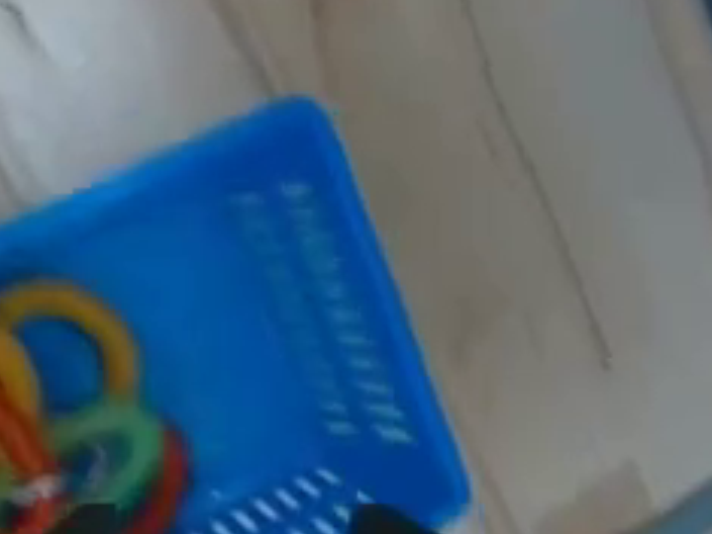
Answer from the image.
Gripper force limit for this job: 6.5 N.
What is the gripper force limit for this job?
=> The gripper force limit is 6.5 N.
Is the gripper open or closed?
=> The gripper looks open, with its two dark tips apart at the bottom edge.
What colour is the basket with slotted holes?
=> Bright blue
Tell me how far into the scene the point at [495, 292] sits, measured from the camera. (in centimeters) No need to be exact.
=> 33 cm
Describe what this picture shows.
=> A blurry view from above of a blue plastic basket holding several colourful rings, sitting on a pale wood-look surface.
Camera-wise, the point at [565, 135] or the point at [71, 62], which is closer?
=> The point at [71, 62]
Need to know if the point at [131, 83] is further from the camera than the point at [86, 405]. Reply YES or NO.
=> YES
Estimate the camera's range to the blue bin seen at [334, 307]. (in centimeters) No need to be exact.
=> 27 cm
